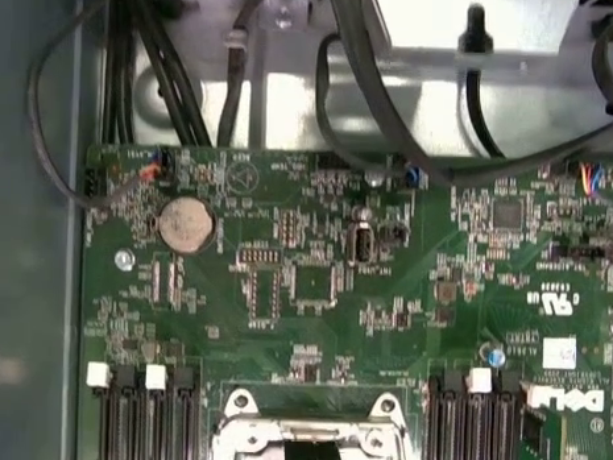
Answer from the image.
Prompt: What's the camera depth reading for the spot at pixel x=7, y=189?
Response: 147 mm

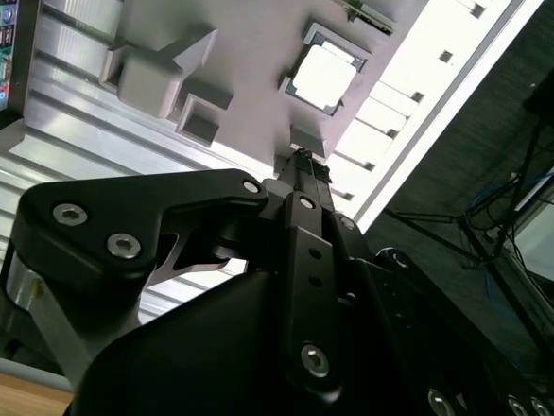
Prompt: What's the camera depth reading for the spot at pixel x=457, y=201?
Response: 1363 mm

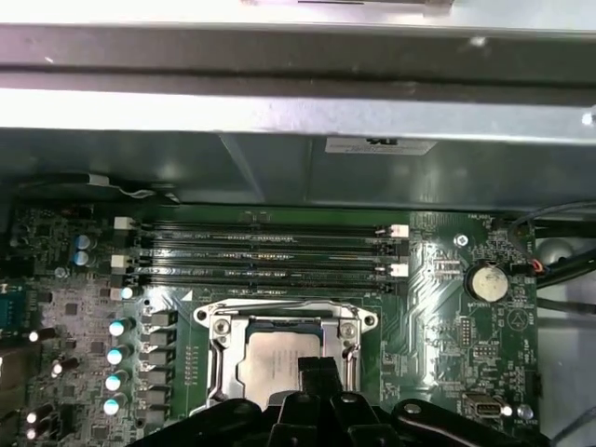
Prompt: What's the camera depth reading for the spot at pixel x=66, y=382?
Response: 204 mm

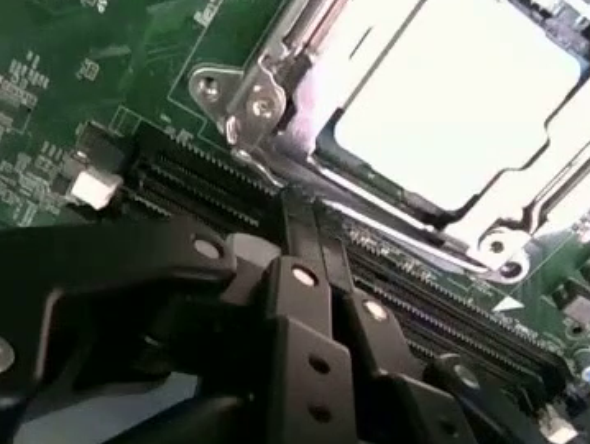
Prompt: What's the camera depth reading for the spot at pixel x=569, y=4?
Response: 143 mm

